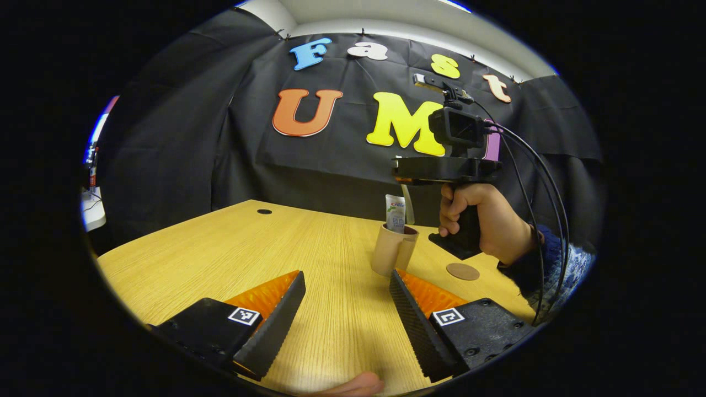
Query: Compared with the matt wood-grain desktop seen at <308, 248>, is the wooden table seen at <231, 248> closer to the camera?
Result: yes
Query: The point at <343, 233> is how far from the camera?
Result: 49.5 centimetres
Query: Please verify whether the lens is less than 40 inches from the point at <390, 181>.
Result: yes
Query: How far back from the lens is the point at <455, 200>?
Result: 18.2 centimetres
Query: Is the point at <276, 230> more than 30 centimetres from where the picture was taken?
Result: yes
